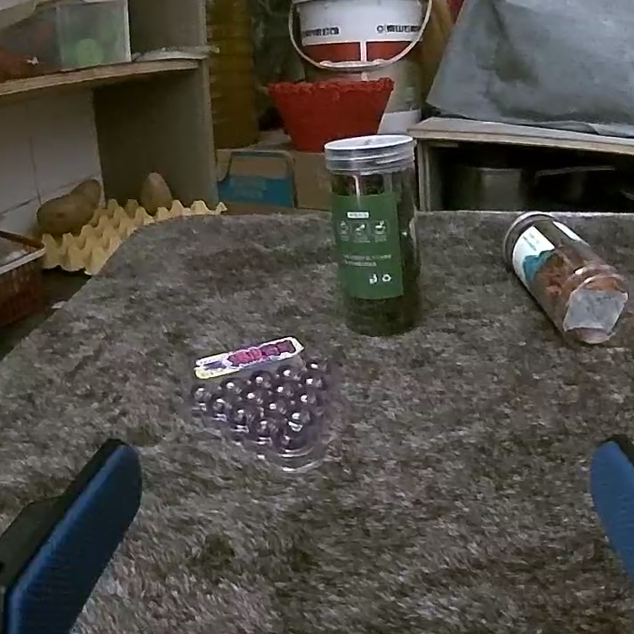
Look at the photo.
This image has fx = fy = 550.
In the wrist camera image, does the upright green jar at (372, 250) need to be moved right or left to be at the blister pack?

left

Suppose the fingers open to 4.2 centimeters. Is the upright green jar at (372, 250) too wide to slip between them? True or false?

True.

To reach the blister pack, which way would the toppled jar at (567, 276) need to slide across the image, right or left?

left

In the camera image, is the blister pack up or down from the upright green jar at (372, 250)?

down

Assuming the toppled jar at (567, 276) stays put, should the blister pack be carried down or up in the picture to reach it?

up

